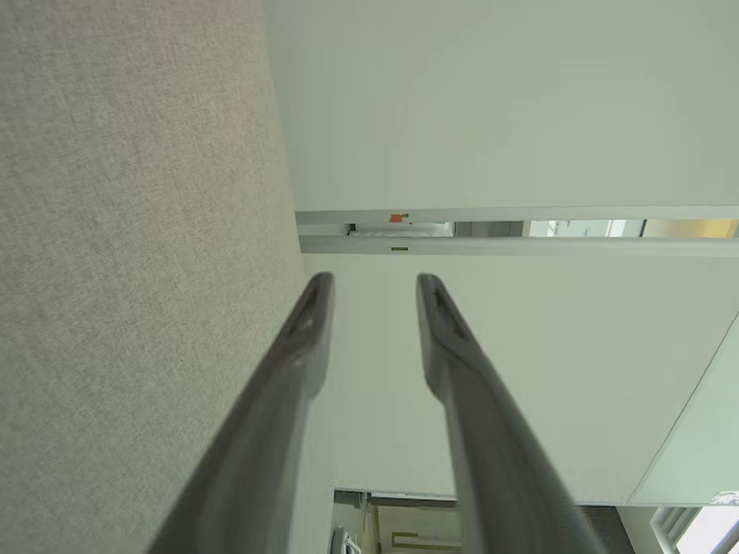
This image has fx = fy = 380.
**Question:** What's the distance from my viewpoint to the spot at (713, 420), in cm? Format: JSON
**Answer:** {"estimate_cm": 100.6}

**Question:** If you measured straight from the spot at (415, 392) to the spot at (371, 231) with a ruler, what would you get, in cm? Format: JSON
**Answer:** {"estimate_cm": 48.4}

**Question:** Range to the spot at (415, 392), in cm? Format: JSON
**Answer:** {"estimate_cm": 102.5}

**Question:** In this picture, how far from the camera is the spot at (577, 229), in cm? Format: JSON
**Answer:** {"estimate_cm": 77.5}

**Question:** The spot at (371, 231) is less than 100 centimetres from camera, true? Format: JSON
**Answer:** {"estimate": true}

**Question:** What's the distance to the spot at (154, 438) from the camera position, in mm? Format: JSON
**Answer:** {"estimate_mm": 197}

